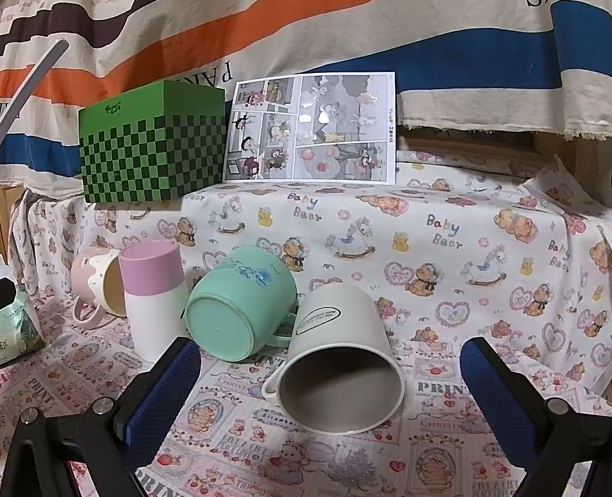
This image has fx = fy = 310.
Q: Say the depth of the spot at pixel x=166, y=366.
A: 86 millimeters
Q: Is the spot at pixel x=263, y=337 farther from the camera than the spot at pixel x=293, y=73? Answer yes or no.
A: No
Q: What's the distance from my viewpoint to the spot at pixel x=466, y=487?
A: 136 millimeters
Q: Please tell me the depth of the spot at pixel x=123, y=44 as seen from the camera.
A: 325 millimeters
